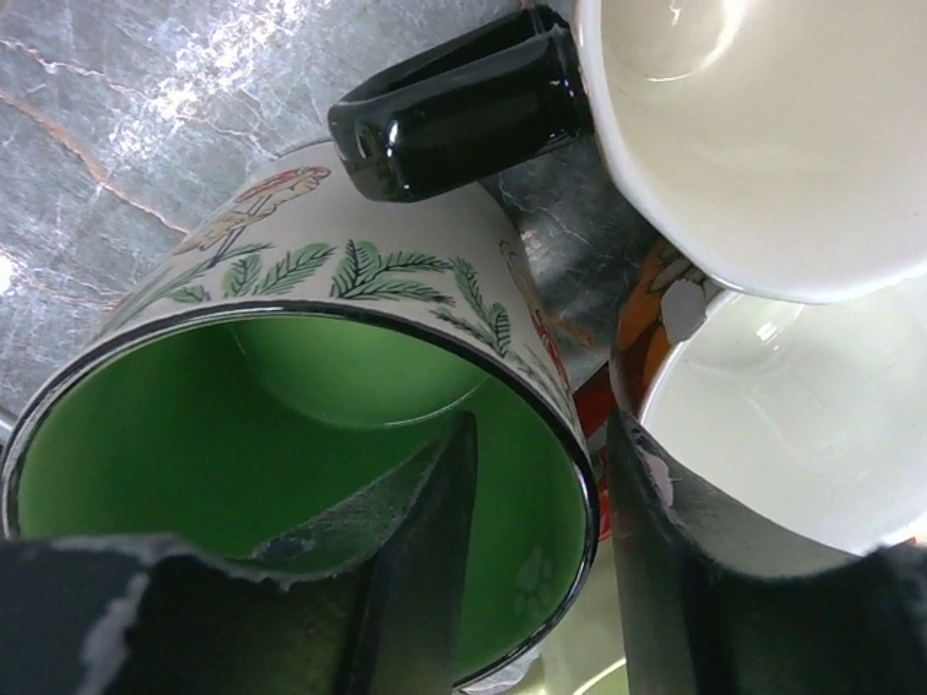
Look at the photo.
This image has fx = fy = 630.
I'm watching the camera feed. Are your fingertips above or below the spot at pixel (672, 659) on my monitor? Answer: above
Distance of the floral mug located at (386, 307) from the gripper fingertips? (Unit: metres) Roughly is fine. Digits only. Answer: 0.07
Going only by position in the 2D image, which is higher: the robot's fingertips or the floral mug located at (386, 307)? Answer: the floral mug located at (386, 307)
